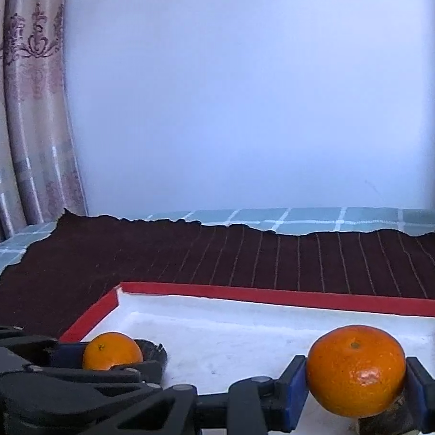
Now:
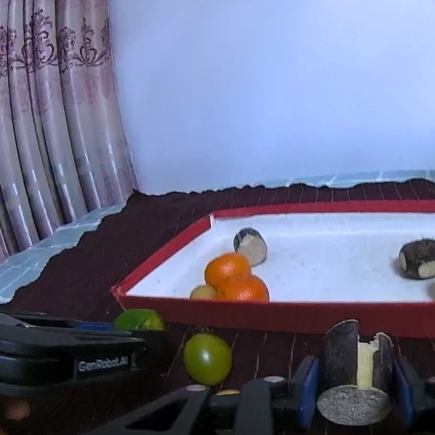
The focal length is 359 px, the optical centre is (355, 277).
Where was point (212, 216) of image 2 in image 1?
[121, 290]
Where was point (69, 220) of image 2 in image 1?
[6, 235]
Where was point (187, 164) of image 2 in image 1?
[131, 174]
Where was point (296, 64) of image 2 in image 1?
[254, 67]
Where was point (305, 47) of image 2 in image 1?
[267, 47]
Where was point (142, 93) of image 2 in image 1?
[89, 91]
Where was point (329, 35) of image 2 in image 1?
[296, 34]
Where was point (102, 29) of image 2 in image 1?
[56, 16]
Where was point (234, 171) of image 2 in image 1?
[180, 186]
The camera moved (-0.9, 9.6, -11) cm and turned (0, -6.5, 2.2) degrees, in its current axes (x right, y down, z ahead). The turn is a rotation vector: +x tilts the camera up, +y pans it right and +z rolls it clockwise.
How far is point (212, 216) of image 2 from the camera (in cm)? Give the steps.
Same point in image 1: (121, 290)
Lens distortion: too large to triangulate
Estimated depth ≈ 42.6 cm
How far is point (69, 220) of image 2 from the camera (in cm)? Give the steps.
Same point in image 1: (6, 235)
Lens distortion: too large to triangulate
Estimated depth ≈ 87.2 cm
